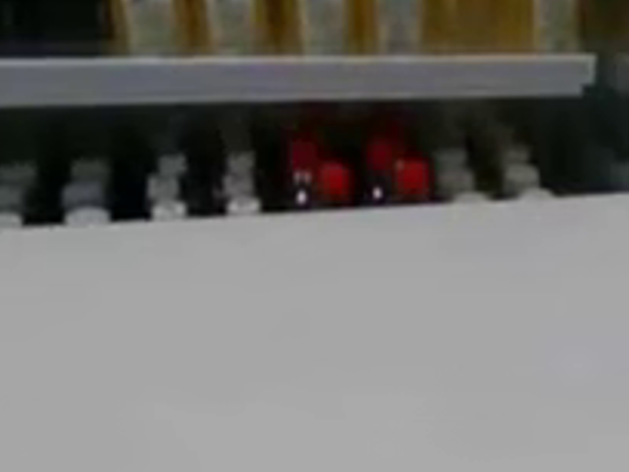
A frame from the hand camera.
Question: Is the point at (x=312, y=411) in excess of 60 cm from the lens?
1) Yes
2) No
Answer: 2)

Question: Between the point at (x=155, y=69) and the point at (x=257, y=411), which is nearer the lens?
1) the point at (x=155, y=69)
2) the point at (x=257, y=411)
Answer: 2)

Question: Quick one: depth of the point at (x=291, y=313)?
1) 61.7 cm
2) 22.9 cm
3) 37.6 cm
4) 14.0 cm
Answer: 3)

